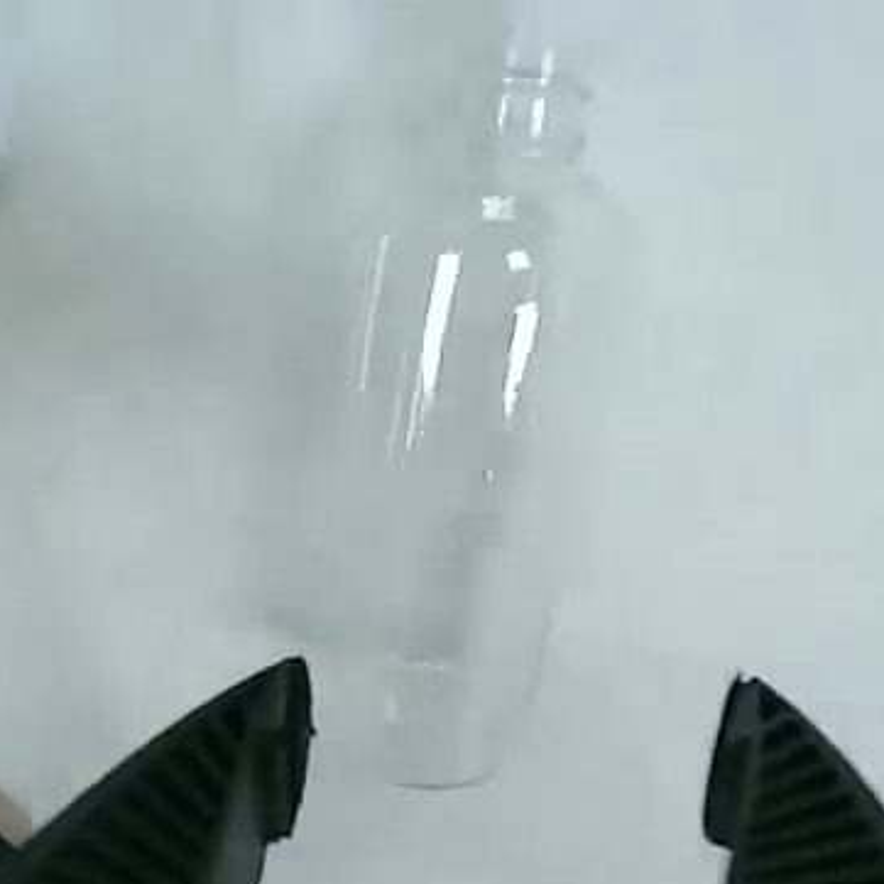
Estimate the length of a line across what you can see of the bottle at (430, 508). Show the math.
True size ≈ 12.9 cm
Opposite edges: (392, 780), (493, 72)
Apparent size = sqrt((493 - 392)^2 + (780 - 72)^2) = 715 px
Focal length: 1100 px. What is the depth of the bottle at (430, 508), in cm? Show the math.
Depth = focal length * true size / apparent size = 1100 * 12.9 / 715 = 19.8 cm
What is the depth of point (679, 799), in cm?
22.4
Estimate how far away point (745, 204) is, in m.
0.18
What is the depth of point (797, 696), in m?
0.21
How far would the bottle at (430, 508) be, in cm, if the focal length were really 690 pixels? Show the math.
Depth = focal length * true size / apparent size = 690 * 12.9 / 715 = 12.4 cm
